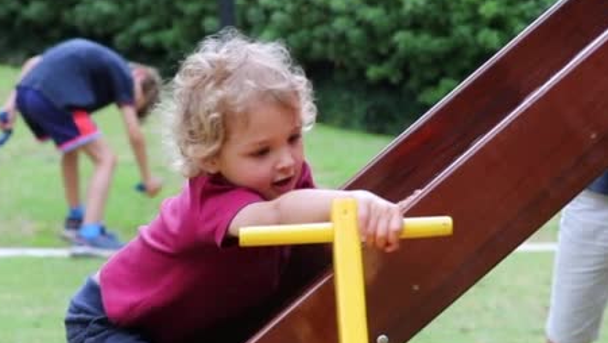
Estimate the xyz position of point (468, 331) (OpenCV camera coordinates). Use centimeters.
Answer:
(68, 66, 1284)

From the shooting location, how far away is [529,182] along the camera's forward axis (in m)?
5.96

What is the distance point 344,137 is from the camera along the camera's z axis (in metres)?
24.5

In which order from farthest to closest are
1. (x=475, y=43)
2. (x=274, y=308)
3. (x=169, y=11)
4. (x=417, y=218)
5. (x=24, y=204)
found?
(x=169, y=11) → (x=475, y=43) → (x=24, y=204) → (x=274, y=308) → (x=417, y=218)

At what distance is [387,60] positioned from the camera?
82.1 ft

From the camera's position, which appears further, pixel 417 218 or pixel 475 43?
pixel 475 43

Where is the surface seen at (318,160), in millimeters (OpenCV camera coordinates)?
(103, -80, 21765)

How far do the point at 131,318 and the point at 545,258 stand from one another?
9.08 m

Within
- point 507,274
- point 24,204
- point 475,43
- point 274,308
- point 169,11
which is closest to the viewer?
point 274,308

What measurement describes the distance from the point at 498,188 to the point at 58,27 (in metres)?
25.8

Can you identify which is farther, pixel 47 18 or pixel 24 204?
pixel 47 18

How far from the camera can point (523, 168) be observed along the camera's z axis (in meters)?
5.95

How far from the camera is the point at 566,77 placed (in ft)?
19.5

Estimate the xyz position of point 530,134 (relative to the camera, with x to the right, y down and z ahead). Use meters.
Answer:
(0.43, -0.07, 5.94)

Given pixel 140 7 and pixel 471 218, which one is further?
pixel 140 7

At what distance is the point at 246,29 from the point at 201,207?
811 inches

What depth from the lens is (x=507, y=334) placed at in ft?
41.8

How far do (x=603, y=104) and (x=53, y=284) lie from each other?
9031mm

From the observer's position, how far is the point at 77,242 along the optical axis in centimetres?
1646

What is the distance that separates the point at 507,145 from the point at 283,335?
57 cm

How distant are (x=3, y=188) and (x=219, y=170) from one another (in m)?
13.8

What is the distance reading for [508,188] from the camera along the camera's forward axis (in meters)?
5.95

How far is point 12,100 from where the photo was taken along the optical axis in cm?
1743
